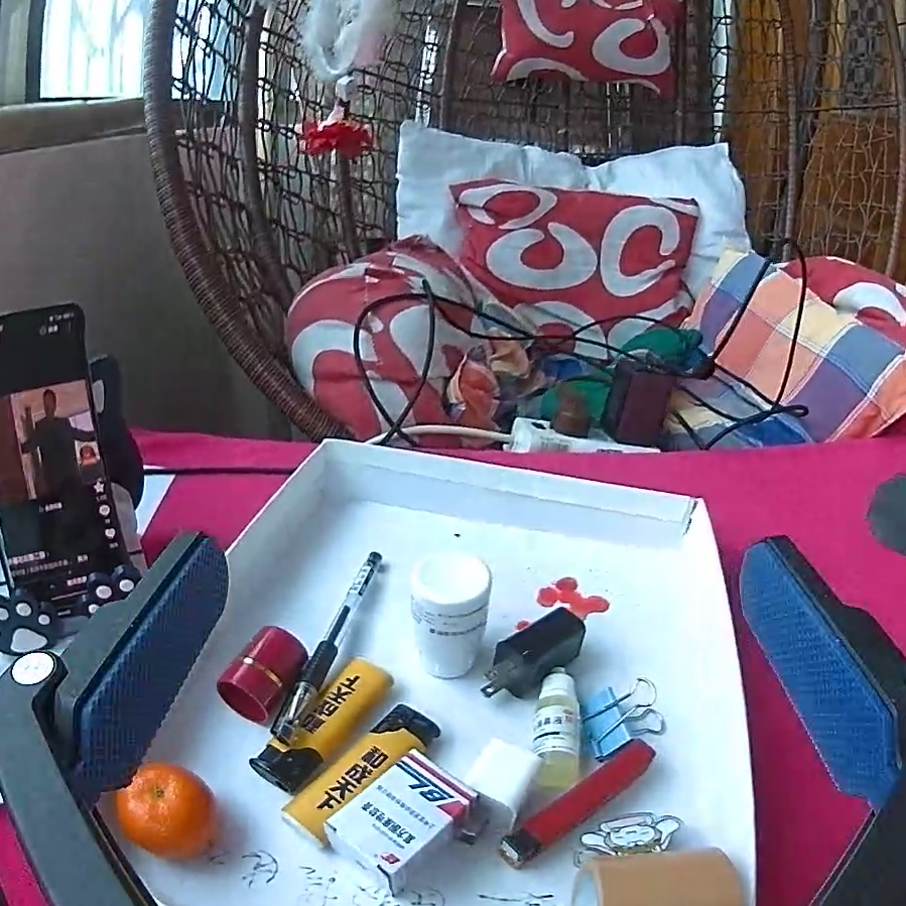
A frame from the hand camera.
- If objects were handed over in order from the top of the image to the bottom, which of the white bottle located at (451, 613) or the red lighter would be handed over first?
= the white bottle
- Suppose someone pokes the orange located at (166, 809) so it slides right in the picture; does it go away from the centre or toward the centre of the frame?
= toward the centre
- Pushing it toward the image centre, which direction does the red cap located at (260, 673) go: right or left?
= right
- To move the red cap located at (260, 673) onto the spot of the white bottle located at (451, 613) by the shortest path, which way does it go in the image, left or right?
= right
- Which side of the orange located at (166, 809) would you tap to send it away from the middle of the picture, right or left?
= right
